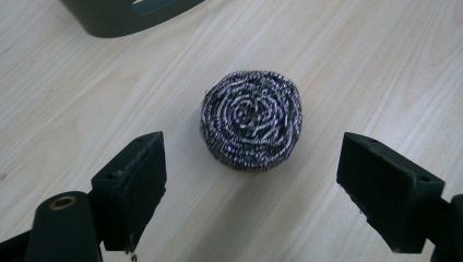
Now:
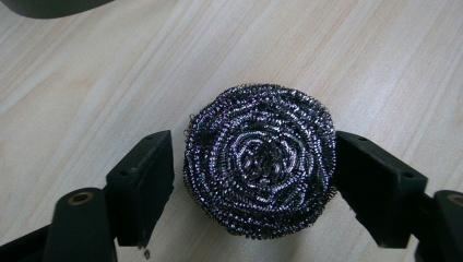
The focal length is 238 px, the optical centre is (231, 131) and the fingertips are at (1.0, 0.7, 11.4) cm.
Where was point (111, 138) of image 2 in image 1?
[149, 115]
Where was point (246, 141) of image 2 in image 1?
[240, 101]
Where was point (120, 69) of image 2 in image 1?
[158, 69]
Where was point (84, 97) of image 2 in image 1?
[132, 88]
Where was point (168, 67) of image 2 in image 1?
[191, 67]
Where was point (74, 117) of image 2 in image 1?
[124, 101]
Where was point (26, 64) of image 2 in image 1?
[94, 67]
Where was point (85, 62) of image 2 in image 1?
[134, 65]
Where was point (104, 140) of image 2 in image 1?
[144, 116]
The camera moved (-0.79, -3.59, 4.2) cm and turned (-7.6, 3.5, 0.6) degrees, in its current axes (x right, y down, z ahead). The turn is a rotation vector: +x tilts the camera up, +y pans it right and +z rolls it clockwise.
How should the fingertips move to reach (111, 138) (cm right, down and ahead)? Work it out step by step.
Same point in image 1: (149, 115)
Lens distortion: small
Without the rotation = (149, 115) rotated by (7.6, -3.5, -0.6) degrees = (130, 83)
Disparity in y = 83 - 138 = -55 px
Pixels from centre = 83 - 131 = -48 px
Depth = (focal length * move down - pixels from centre * move ahead) / disparity = (238 * (-3.59) - (-48) * 4.2) / (-55) = (-854.42 - (-201.6)) / (-55) = -652.82 / (-55) = 11.9 cm
Right of the camera = (x - centre x) * depth / focal length = (111 - 231) * 11.9 / 238 = -6.0 cm
Down from the camera = (y - centre y) * depth / focal length = (138 - 131) * 11.9 / 238 = 0.3 cm
Offset = (right, down, depth) - fingertips = (-6.0, 0.3, 11.9) - (1.0, 0.7, 11.4) = (-7.0, -0.4, 0.5) cm
Would the fingertips close on that exact spot? no
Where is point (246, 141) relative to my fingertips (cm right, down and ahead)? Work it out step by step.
Same point in image 1: (240, 101)
Lens distortion: small
Without the rotation = (240, 101) rotated by (7.6, -3.5, -0.6) degrees = (225, 68)
Disparity in y = 68 - 141 = -73 px
Pixels from centre = 68 - 131 = -63 px
Depth = (focal length * move down - pixels from centre * move ahead) / disparity = (238 * (-3.59) - (-63) * 4.2) / (-73) = (-854.42 - (-264.6)) / (-73) = -589.82 / (-73) = 8.1 cm
Right of the camera = (x - centre x) * depth / focal length = (246 - 231) * 8.1 / 238 = 0.5 cm
Down from the camera = (y - centre y) * depth / focal length = (141 - 131) * 8.1 / 238 = 0.3 cm
Offset = (right, down, depth) - fingertips = (0.5, 0.3, 8.1) - (1.0, 0.7, 11.4) = (-0.5, -0.4, -3.3) cm
Would the fingertips close on that exact spot? maybe
